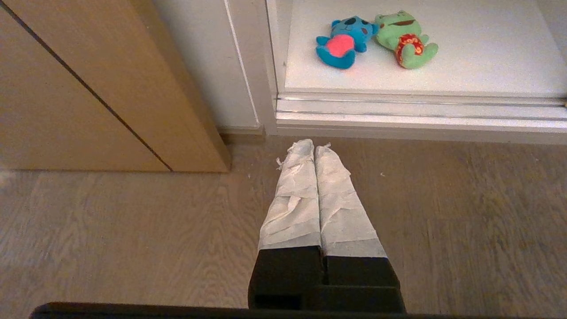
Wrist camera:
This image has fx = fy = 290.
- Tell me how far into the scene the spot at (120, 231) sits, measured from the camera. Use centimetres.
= 77.3
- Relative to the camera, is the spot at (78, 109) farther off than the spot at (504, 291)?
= No.
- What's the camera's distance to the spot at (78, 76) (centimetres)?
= 45.5
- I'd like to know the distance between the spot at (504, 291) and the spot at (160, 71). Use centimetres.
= 84.4
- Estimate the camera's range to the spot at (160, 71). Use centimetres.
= 43.3
